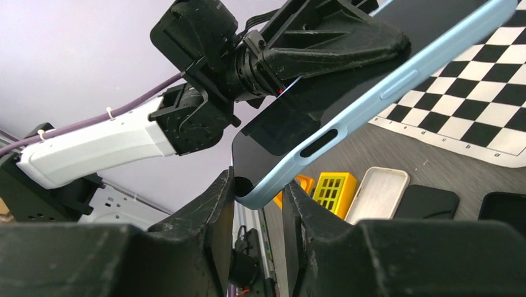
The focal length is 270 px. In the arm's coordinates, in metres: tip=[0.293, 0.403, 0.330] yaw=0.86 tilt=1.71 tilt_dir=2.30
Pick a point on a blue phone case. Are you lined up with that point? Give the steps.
Blue phone case: pixel (482, 21)
Where the gripper would land if lowered straight down: (258, 179)
Gap right in the picture ~ 0.120 m
Gap up in the picture ~ 0.008 m
Picture right, in the arm's axes = (cos(yaw), sin(yaw)) = (cos(0.86), sin(0.86)) = (0.652, 0.758)
Picture up, in the arm's axes = (-sin(yaw), cos(yaw)) = (-0.758, 0.652)
Move = gap right * picture right + gap up * picture up = 0.120 * (0.652, 0.758) + 0.008 * (-0.758, 0.652) = (0.072, 0.096) m
New position = tip + move = (0.293, 0.403) + (0.072, 0.096) = (0.365, 0.499) m
Length of the move = sqrt(0.072**2 + 0.096**2) = 0.120 m
Lined up (within 0.02 m)? 0.120 >= 0.02, so no
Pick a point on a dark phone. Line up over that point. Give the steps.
Dark phone: pixel (503, 208)
Where the gripper would land if lowered straight down: (258, 179)
Gap right in the picture ~ 0.121 m
Gap up in the picture ~ 0.095 m (measured in the arm's xy plane; from this camera angle, the point appears below the landing spot)
Picture right, in the arm's axes = (cos(yaw), sin(yaw)) = (cos(0.86), sin(0.86)) = (0.652, 0.758)
Picture up, in the arm's axes = (-sin(yaw), cos(yaw)) = (-0.758, 0.652)
Move = gap right * picture right + gap up * picture up = 0.121 * (0.652, 0.758) + 0.095 * (-0.758, 0.652) = (0.007, 0.154) m
New position = tip + move = (0.293, 0.403) + (0.007, 0.154) = (0.300, 0.557) m
Length of the move = sqrt(0.007**2 + 0.154**2) = 0.154 m
Lined up before moving (within 0.02 m)? 0.154 >= 0.02, so no
